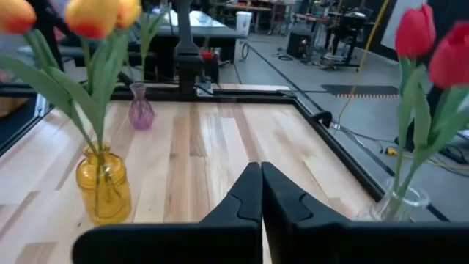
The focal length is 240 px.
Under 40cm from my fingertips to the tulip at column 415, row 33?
yep
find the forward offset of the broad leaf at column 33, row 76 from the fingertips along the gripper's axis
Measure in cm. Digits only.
11.3
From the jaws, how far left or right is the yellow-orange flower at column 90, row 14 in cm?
left 12.8
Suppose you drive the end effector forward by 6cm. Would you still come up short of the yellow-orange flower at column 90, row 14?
yep
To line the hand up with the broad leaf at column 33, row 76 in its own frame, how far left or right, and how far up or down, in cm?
left 18.8; up 3.1
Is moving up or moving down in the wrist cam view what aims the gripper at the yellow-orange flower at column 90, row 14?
up
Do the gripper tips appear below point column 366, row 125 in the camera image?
yep
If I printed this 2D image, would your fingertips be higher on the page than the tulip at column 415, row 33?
nope
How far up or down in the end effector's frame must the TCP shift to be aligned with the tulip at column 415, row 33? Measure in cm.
up 6.7
